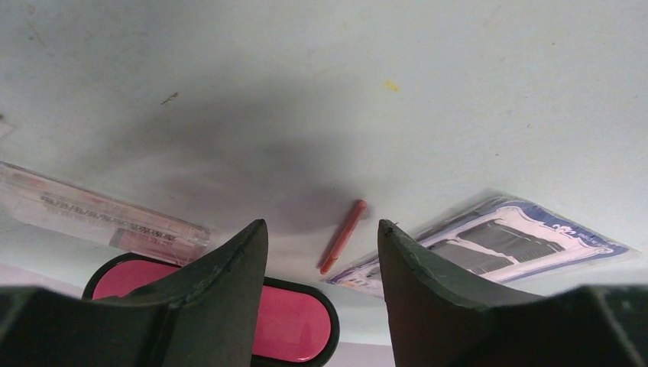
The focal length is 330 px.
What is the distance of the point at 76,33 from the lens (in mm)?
94

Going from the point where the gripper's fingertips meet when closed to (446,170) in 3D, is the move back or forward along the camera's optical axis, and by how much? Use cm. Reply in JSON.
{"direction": "back", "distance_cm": 2.8}

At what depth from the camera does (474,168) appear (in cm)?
11.8

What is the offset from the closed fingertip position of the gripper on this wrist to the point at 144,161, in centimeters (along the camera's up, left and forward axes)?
(2.8, 8.1, 0.0)

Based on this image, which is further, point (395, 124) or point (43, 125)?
point (43, 125)

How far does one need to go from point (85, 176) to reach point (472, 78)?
187 millimetres

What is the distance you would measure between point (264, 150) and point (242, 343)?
68 mm

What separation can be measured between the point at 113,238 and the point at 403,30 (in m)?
0.249

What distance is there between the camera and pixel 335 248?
0.193 metres

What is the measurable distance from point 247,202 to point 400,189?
7.7 cm

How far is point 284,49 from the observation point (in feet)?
0.289

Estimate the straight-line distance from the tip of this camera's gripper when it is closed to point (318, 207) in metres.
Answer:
0.014

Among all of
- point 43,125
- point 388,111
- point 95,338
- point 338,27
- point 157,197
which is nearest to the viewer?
point 95,338

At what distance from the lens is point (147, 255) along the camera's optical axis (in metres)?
0.256

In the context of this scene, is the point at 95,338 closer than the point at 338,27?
Yes

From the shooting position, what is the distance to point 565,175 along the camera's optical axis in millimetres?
114

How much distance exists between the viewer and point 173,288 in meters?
0.072

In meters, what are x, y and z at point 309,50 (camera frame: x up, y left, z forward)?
(0.036, 0.004, 0.088)

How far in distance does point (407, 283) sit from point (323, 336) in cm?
20.5

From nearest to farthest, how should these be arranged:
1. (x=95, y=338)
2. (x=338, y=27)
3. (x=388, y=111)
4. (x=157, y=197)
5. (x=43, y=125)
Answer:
1. (x=95, y=338)
2. (x=338, y=27)
3. (x=388, y=111)
4. (x=43, y=125)
5. (x=157, y=197)

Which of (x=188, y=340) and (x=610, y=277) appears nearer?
(x=188, y=340)

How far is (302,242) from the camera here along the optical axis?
0.663 ft

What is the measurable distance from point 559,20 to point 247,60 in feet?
0.252

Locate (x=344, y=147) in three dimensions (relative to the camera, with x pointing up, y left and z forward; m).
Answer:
(0.014, -0.007, 0.119)

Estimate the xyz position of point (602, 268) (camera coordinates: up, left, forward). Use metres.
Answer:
(-0.044, -0.146, 0.171)

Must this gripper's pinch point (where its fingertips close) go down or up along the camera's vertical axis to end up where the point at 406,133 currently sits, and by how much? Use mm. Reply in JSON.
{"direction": "up", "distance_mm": 35}

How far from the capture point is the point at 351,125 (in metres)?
0.109
